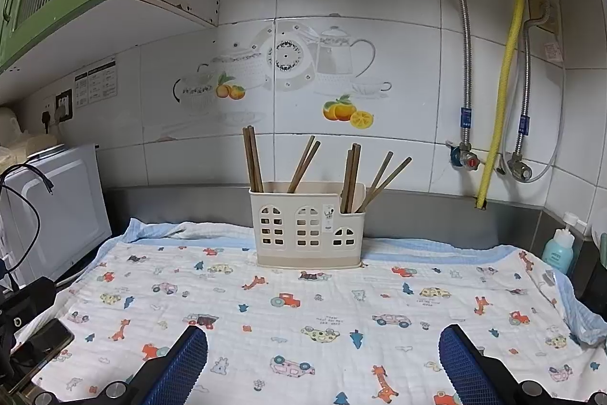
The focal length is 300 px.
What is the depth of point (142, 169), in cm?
61.8
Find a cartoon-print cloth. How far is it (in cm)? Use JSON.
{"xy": [322, 399], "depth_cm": 29.4}
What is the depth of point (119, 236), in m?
0.613
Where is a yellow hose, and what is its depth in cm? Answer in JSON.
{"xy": [504, 78], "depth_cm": 41.6}
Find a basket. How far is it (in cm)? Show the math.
Location: (301, 230)
Opposite edges: (253, 225), (363, 225)
Size in pixels = 363 − 253 = 110 px
Real size ≈ 19.0 cm
Distance from the camera = focal length × real size ÷ size in pixels = 300 × 19.0 ÷ 110 = 51.8 cm
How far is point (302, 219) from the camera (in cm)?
48.9
